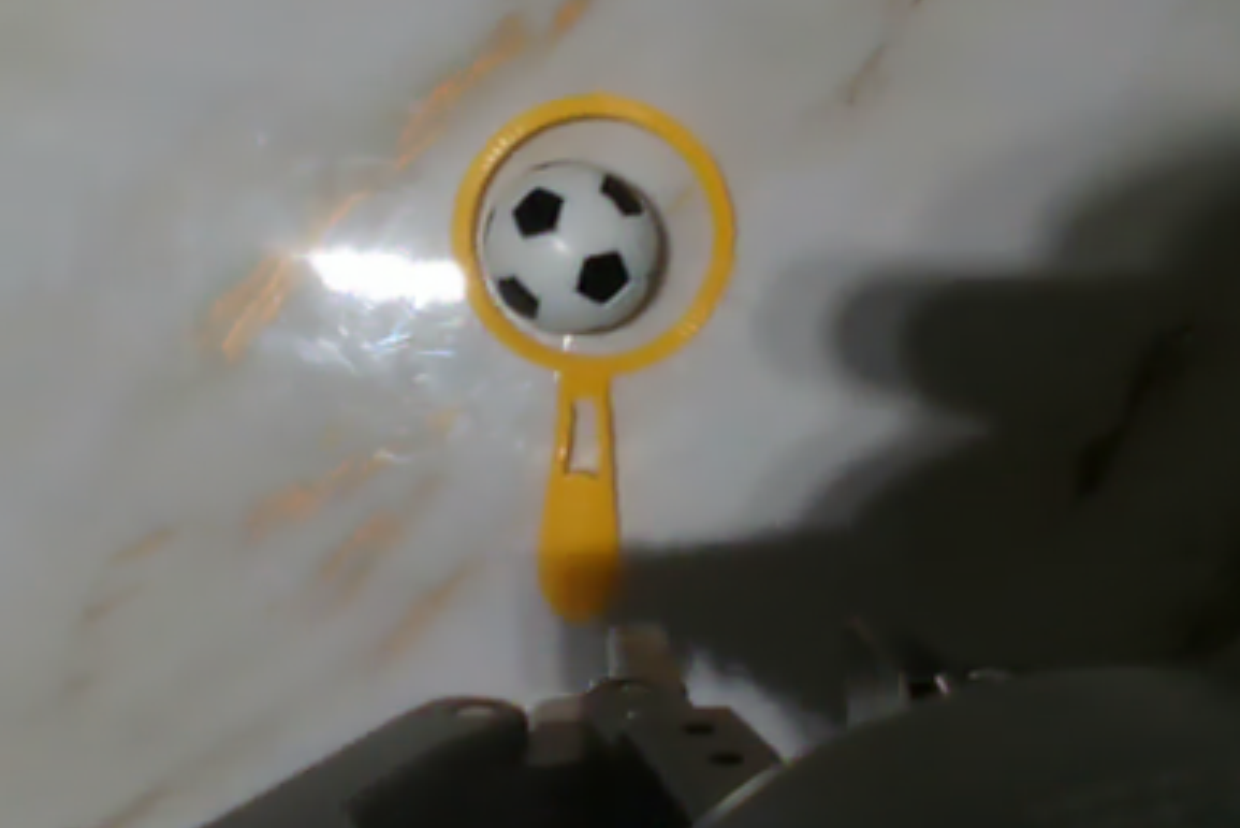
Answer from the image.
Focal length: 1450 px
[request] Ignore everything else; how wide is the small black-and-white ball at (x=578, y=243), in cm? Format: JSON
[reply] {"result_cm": 3.6}
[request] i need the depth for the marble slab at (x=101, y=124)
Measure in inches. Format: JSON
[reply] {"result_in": 12.6}
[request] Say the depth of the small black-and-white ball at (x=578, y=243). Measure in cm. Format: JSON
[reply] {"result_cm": 27.8}
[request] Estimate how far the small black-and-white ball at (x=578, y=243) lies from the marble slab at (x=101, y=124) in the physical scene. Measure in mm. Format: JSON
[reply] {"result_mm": 114}
